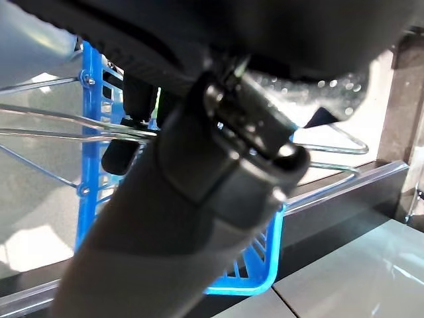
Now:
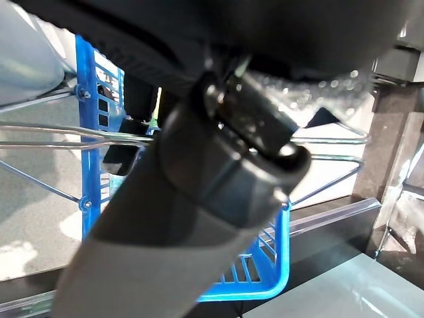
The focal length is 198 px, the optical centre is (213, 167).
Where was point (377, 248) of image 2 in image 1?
[407, 213]
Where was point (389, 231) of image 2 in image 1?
[419, 194]
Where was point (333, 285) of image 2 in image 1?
[362, 252]
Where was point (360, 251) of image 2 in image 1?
[389, 217]
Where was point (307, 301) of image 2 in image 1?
[336, 267]
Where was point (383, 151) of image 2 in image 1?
[406, 110]
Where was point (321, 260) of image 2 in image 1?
[348, 228]
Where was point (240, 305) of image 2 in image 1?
hidden
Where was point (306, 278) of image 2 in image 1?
[333, 246]
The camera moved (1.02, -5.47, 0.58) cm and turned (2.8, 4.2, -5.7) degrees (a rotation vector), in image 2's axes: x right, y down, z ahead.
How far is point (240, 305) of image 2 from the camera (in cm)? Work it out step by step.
In image 1: hidden, so can't triangulate
Depth ≈ 71.1 cm
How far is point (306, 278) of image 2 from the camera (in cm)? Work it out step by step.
In image 1: (333, 246)
Lens distortion: small
With the camera's turn undone = (333, 246) rotated by (-2.8, -4.2, 5.7) degrees = (308, 265)
Shift in y = 265 - 278 = -13 px
Pixels from centre = 265 - 167 = 98 px
Depth = (focal length · move down - pixels from centre · move ahead) / shift = (198 · (-5.47) - 98 · 0.58) / (-13) = (-1083.06 - 56.84) / (-13) = -1139.9 / (-13) = 87.7 cm
